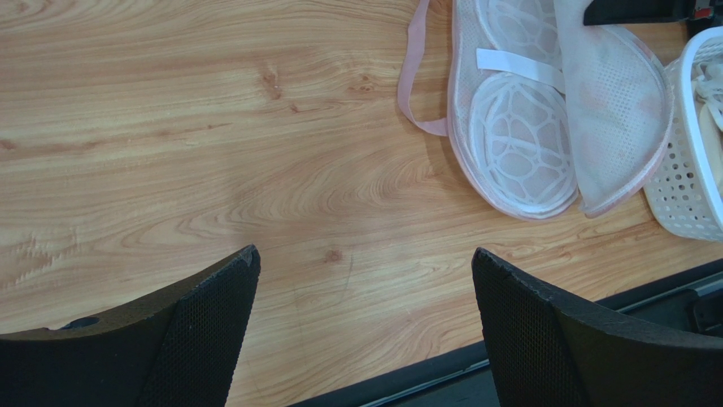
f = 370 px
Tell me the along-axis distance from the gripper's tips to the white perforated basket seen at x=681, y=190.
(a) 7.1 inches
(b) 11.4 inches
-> a
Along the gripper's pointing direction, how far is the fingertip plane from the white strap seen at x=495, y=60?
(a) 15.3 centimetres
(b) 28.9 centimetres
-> b
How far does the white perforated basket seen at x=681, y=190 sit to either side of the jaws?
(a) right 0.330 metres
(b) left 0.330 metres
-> a
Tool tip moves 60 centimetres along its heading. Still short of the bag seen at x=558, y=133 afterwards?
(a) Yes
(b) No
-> b
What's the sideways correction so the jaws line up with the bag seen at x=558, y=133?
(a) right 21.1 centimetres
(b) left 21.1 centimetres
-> a
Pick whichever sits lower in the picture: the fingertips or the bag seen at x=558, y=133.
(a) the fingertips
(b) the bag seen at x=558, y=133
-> a
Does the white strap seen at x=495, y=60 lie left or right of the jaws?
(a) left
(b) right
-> b
